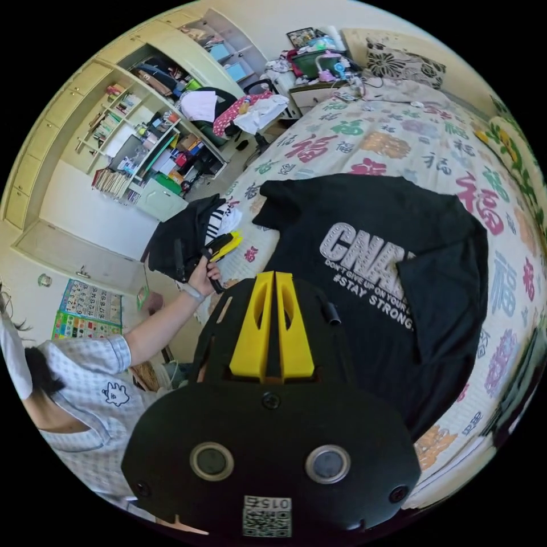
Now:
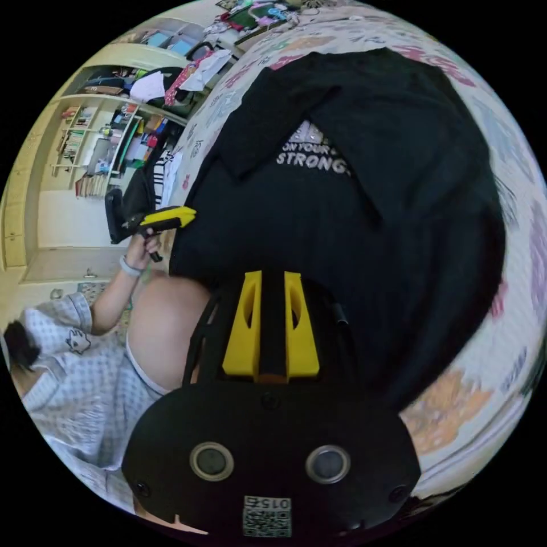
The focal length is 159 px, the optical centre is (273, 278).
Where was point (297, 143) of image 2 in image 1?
[386, 293]
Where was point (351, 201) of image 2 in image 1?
[409, 348]
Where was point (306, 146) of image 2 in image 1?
[392, 299]
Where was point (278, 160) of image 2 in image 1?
[370, 301]
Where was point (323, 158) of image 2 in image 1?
[401, 314]
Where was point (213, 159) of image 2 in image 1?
[298, 256]
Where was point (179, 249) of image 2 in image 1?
hidden
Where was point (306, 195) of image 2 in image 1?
[386, 337]
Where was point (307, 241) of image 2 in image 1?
[380, 366]
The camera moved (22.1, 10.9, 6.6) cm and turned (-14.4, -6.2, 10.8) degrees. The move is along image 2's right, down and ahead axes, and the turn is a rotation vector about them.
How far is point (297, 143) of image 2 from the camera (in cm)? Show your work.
Match in image 1: (386, 293)
Lens distortion: too large to triangulate
Depth by eye ≈ 18.0 cm
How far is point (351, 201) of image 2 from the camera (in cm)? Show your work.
Match in image 1: (409, 348)
Lens distortion: too large to triangulate
Depth by eye ≈ 15.0 cm
